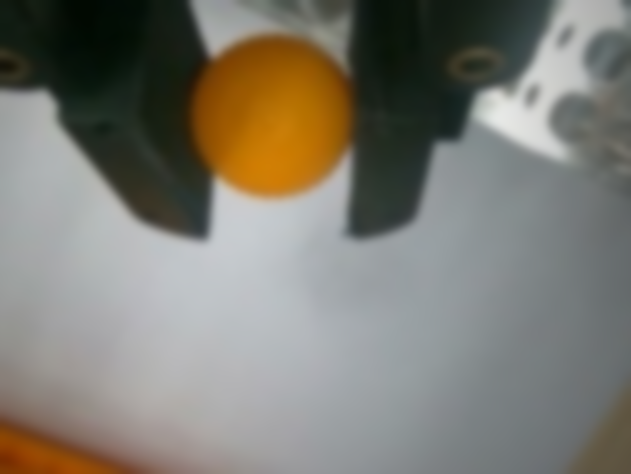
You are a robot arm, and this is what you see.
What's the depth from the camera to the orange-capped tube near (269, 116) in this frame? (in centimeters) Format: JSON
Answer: {"result_cm": 8.4}
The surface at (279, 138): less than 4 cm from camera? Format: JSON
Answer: {"result": false}
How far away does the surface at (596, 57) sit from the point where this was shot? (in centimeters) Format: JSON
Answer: {"result_cm": 23.6}
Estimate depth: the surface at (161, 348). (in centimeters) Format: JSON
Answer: {"result_cm": 36.4}
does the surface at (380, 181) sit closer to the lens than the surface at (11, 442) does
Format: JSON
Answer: {"result": true}
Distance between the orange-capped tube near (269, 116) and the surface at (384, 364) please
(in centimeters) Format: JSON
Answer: {"result_cm": 29.2}
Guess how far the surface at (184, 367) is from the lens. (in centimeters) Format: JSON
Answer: {"result_cm": 36.7}
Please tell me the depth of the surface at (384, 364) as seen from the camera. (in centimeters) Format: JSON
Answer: {"result_cm": 36.2}
